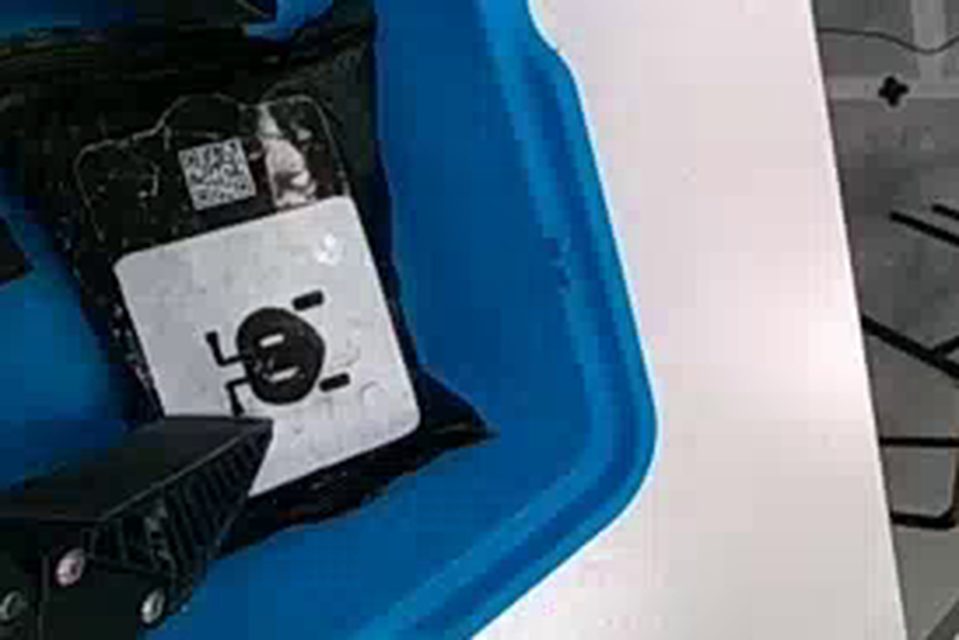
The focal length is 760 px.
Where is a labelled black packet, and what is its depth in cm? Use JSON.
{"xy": [75, 92], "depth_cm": 16.6}
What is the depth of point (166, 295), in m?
0.17
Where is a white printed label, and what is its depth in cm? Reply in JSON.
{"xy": [257, 302], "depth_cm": 17.8}
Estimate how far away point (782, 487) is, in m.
0.37
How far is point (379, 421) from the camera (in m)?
0.19
